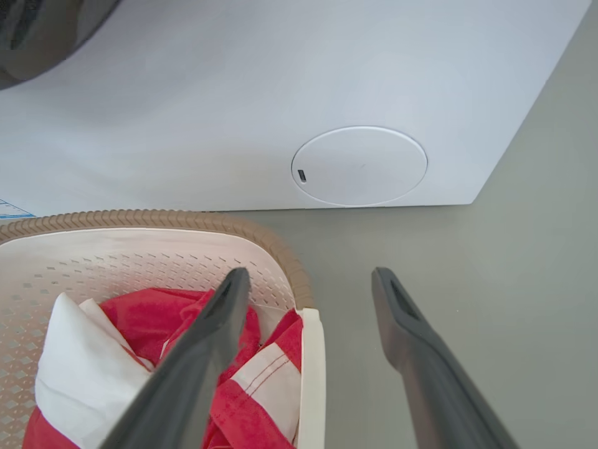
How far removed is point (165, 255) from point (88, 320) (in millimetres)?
66

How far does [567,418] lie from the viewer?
227 millimetres

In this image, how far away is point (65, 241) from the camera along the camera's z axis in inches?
9.02

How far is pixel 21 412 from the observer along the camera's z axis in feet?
0.771

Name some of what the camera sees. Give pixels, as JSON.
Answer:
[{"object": "round cover", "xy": [359, 164]}, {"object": "white washing machine", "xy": [281, 93]}]

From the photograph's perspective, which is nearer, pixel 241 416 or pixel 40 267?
pixel 241 416

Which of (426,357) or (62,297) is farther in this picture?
(62,297)

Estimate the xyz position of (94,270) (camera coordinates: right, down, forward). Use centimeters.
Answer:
(-17.6, 4.0, 26.1)

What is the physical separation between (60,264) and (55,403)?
0.108 m

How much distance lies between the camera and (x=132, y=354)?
23.0 cm

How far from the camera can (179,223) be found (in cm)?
20.6

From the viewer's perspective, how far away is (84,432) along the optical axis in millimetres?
180

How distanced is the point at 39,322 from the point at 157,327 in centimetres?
10.7

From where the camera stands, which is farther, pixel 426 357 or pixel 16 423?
pixel 16 423

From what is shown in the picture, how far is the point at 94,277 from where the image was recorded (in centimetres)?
26.9

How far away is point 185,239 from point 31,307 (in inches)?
6.35

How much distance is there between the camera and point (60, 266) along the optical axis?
9.75 inches

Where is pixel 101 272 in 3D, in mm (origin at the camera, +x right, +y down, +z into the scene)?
(-172, 42, 263)
